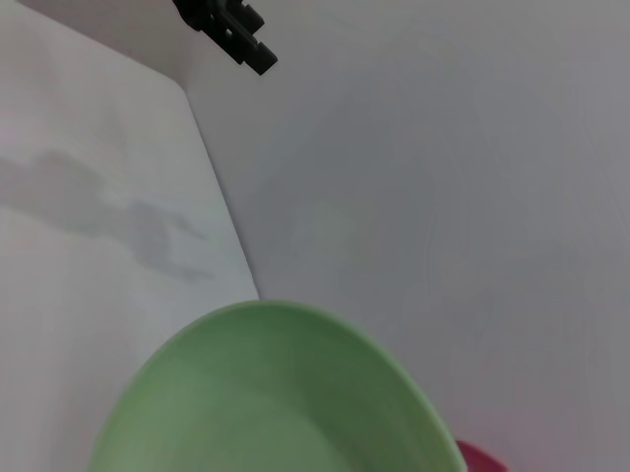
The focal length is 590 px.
Operator: In this picture, how far from the camera is point (486, 171)?
a. 518 mm
b. 953 mm
c. 281 mm
d. 153 mm
Robot: a
Operator: distance from camera to point (192, 189)?
a. 149 mm
b. 252 mm
c. 717 mm
d. 425 mm
Robot: c
Operator: what is distance of point (469, 21) to the camera
a. 559 mm
b. 1114 mm
c. 2217 mm
Robot: a
Operator: Is point (122, 280) located more distant from the camera compared to point (568, 376)?
a. Yes
b. No
Robot: a
